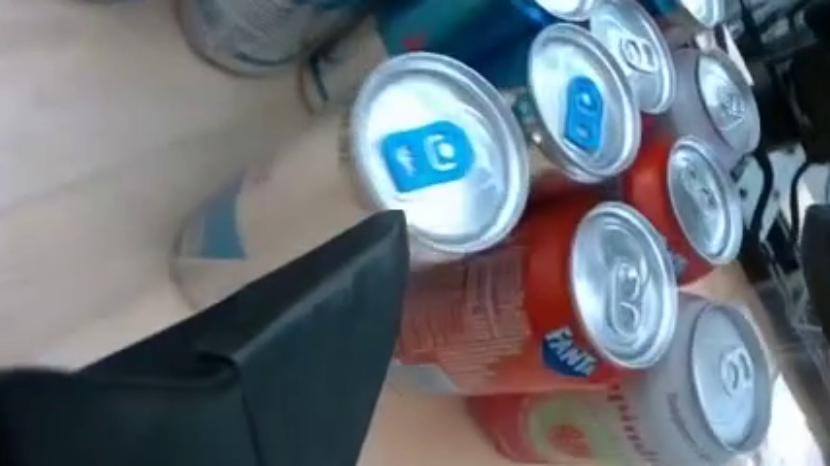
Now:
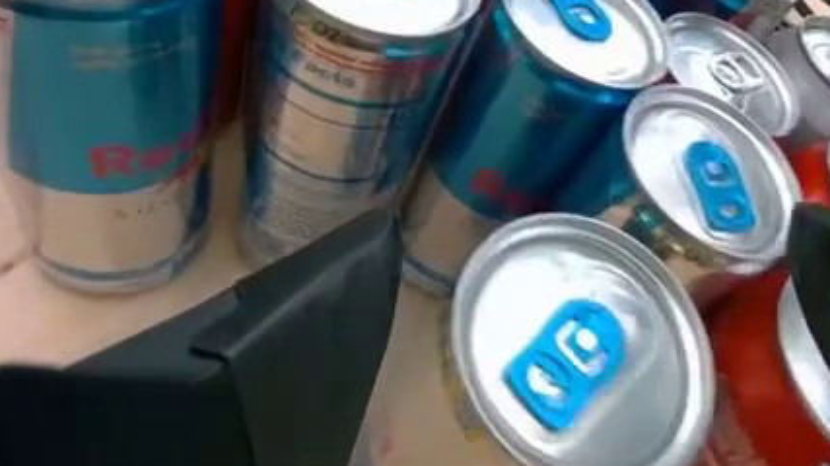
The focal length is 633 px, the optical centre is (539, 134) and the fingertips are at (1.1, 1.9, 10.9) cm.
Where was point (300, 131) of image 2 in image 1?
out of view
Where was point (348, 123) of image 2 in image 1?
out of view
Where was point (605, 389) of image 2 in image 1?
[446, 185]
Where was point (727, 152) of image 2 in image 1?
[601, 94]
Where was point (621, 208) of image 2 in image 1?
[508, 93]
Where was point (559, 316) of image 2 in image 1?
[433, 127]
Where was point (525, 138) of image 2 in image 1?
[459, 22]
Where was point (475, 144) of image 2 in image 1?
[420, 9]
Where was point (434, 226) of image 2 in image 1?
[354, 64]
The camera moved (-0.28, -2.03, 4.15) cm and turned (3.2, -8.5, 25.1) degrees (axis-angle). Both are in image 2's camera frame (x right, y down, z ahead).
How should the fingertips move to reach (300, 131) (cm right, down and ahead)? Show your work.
Match in image 1: out of view, so can't triangulate
Depth by eye ≈ 16.4 cm
Right of the camera = (x - centre x) * depth / focal length = (300 - 539) * 16.4 / 633 = -6.2 cm
Down from the camera = (y - centre y) * depth / focal length = (131 - 134) * 16.4 / 633 = -0.1 cm
From the fingertips = (right, down, depth) - fingertips = (-6.2, -0.1, 16.4) - (1.1, 1.9, 10.9) = (-7.3, -2.0, 5.5) cm
Would closing now pinch that exact spot? no
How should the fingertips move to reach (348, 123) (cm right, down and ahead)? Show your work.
Match in image 1: out of view, so can't triangulate
Depth by eye ≈ 16.0 cm
Right of the camera = (x - centre x) * depth / focal length = (348 - 539) * 16.0 / 633 = -4.8 cm
Down from the camera = (y - centre y) * depth / focal length = (123 - 134) * 16.0 / 633 = -0.3 cm
From the fingertips = (right, down, depth) - fingertips = (-4.8, -0.3, 16.0) - (1.1, 1.9, 10.9) = (-5.9, -2.2, 5.1) cm
Would closing now pinch that exact spot? no
